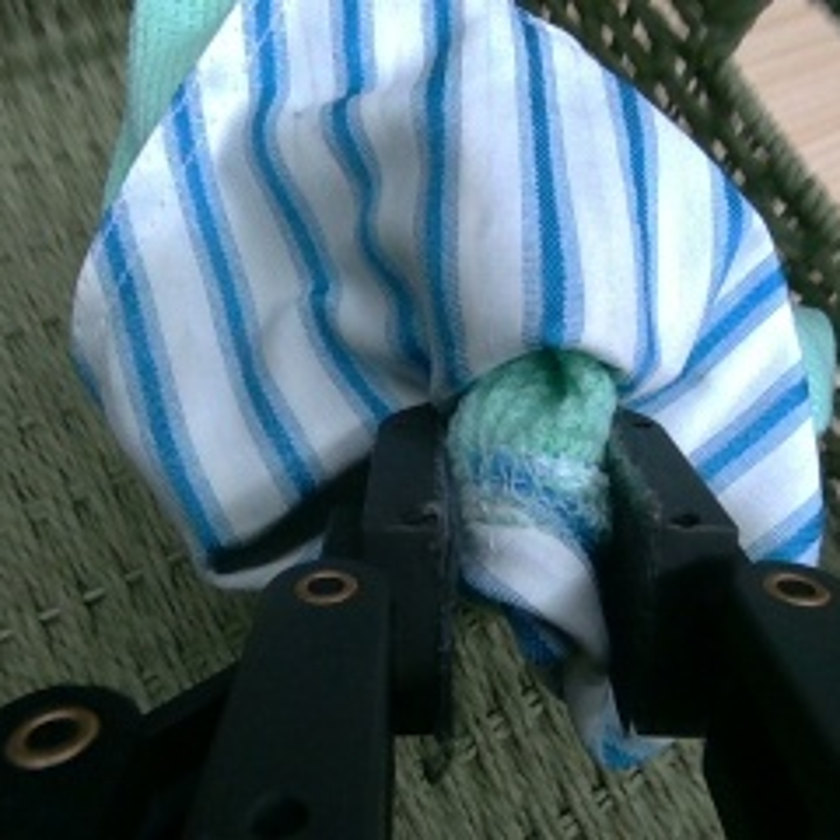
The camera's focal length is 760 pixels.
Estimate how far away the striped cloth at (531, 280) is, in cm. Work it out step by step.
Real size ≈ 9.4 cm
Edge pixels: (76, 301), (779, 270)
Size in the image = √((779 - 76)² + (301 - 270)²) = 704 px
Depth = focal length · real size / size in the image = 760 · 9.4 / 704 = 10.1 cm
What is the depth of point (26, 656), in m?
0.178
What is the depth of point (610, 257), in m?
0.092
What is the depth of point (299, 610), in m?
0.068
